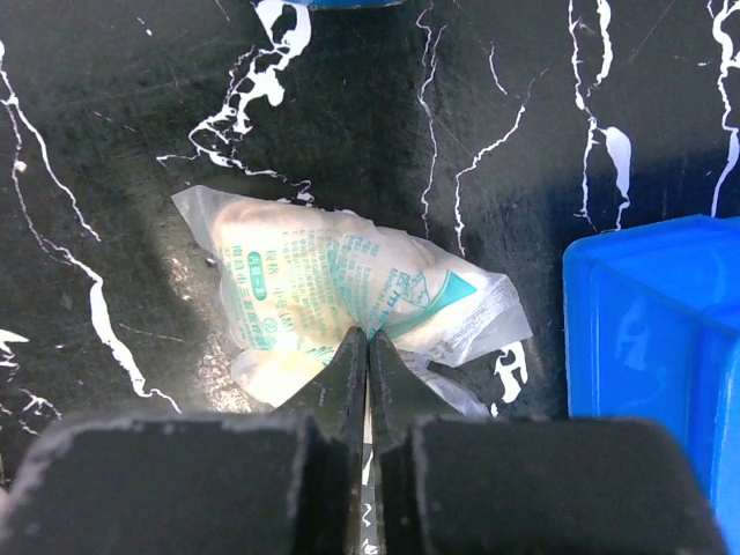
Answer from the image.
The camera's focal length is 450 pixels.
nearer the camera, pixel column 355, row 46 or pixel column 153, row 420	pixel column 153, row 420
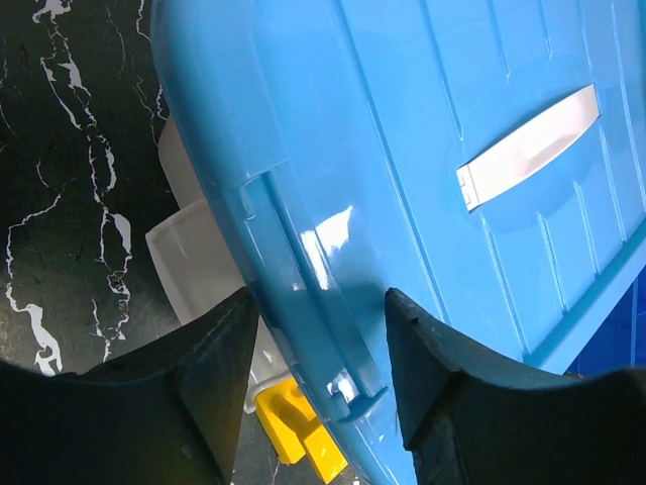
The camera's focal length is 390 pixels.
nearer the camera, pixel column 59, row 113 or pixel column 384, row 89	pixel column 384, row 89
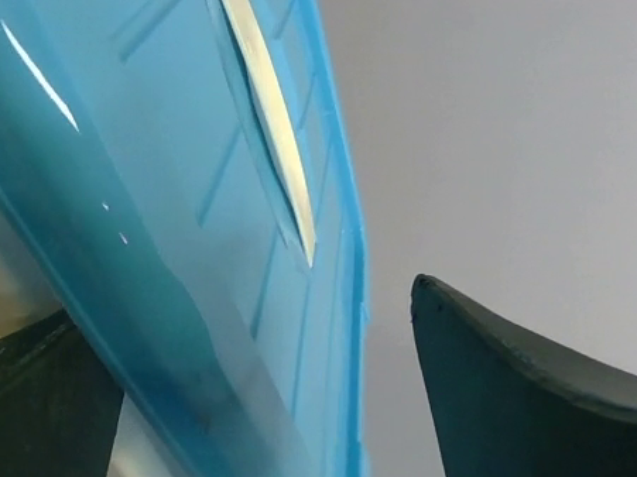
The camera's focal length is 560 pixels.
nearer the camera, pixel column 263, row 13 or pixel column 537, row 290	pixel column 263, row 13
